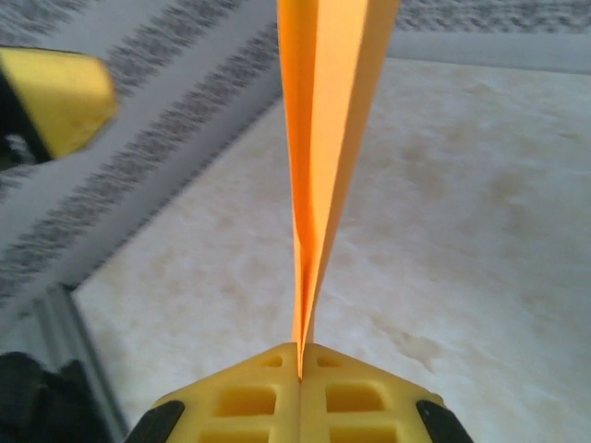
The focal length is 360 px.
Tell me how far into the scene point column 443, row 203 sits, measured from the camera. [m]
Maybe 0.438 m.
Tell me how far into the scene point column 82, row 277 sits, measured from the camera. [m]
Maybe 0.701 m.
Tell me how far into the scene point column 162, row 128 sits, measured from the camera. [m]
Maybe 0.699 m.
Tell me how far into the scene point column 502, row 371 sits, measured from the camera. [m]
Maybe 0.309 m.
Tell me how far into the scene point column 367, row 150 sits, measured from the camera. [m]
Maybe 0.551 m.
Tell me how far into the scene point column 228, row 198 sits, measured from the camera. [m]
Maybe 0.618 m.
